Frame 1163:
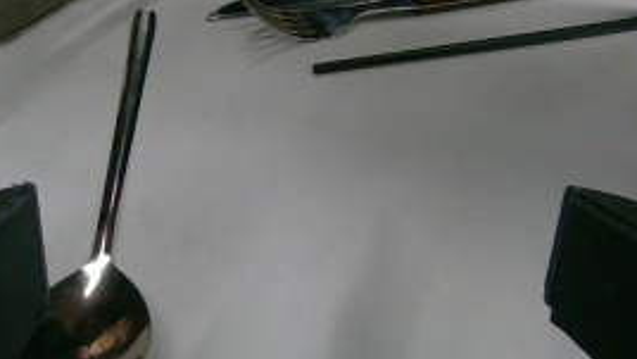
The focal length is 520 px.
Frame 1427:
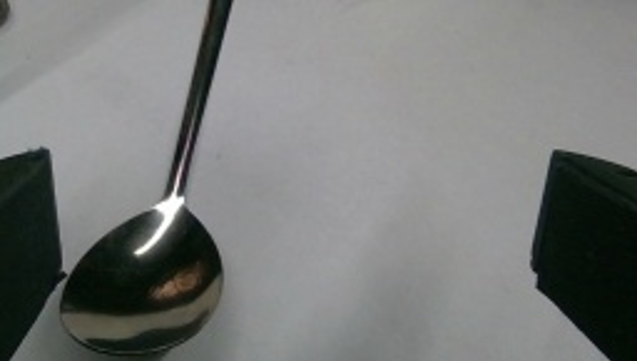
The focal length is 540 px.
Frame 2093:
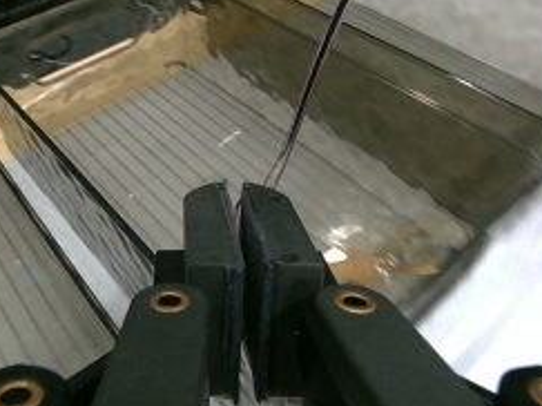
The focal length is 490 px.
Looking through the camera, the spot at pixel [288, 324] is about 3.2 inches away.
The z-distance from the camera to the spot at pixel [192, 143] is 12.5 inches.
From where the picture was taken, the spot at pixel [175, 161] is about 12.0 inches away.
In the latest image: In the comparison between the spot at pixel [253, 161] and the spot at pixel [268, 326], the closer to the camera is the spot at pixel [268, 326].
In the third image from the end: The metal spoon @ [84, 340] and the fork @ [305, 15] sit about 7.5 inches from each other.
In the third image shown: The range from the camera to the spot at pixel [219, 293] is 3.1 inches.
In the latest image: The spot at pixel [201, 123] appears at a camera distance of 13.0 inches.
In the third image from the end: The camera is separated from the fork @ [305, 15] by 10.1 inches.
